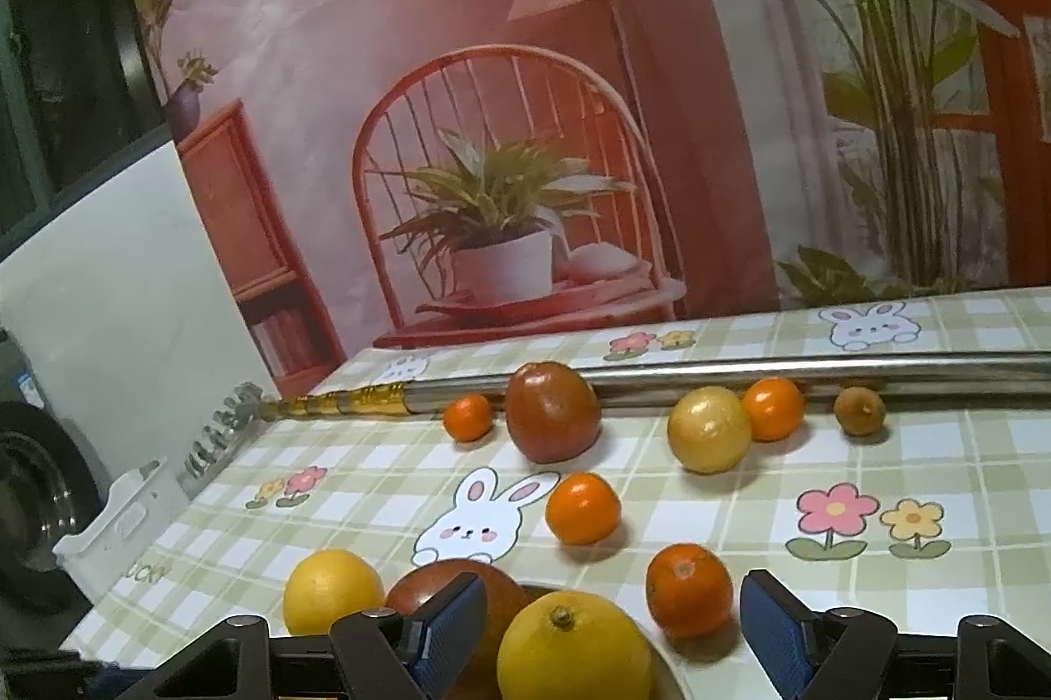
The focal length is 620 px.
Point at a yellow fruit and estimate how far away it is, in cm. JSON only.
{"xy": [575, 660], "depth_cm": 18.4}
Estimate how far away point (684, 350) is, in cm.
48.2
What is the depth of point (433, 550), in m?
0.346
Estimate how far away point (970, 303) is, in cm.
42.5
